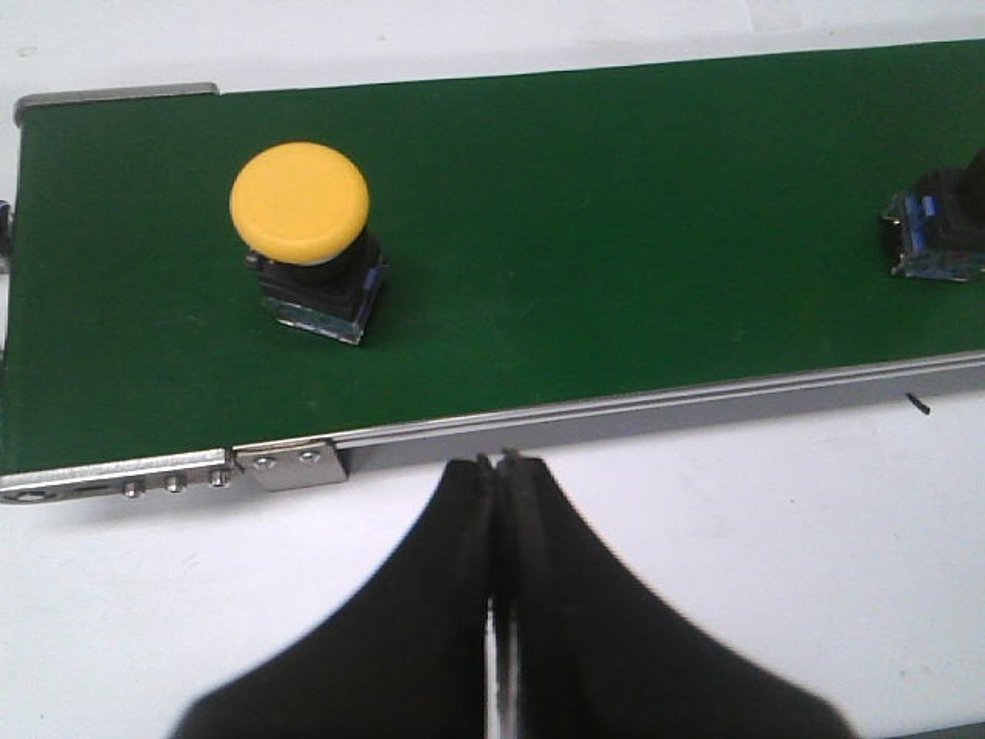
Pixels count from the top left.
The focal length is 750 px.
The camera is 33 centimetres above the tabletop.
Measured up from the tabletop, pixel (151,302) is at 7 centimetres.
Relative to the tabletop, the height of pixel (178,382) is 7 centimetres.
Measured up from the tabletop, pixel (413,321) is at 7 centimetres.
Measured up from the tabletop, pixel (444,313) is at 7 centimetres.
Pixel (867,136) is 7 centimetres above the tabletop.
